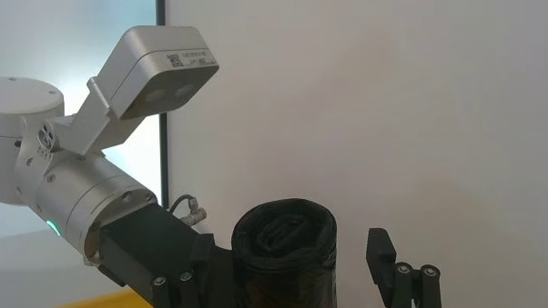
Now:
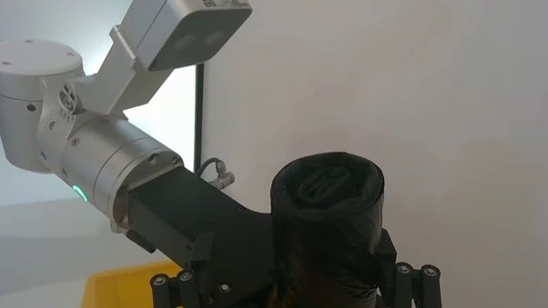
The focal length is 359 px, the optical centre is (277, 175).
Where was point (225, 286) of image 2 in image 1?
out of view
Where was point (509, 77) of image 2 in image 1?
[435, 98]
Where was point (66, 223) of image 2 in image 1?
[27, 258]
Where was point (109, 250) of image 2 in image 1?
[73, 283]
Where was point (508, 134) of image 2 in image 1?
[439, 150]
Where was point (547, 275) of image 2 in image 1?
[481, 277]
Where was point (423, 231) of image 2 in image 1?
hidden
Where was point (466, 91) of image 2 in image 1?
[401, 111]
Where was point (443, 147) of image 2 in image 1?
[386, 164]
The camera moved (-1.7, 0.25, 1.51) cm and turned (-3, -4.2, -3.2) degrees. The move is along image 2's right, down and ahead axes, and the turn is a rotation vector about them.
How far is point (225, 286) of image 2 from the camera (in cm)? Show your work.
In image 1: out of view, so can't triangulate
Depth ≈ 16.4 cm
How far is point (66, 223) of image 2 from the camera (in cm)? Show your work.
In image 1: (27, 258)
Lens distortion: small
Corrected for the turn = (27, 258) rotated by (3, 4.2, 3.2) degrees = (63, 223)
Disparity in x = 63 - 66 = -3 px, too small to triangulate
Depth ≈ 62.8 cm
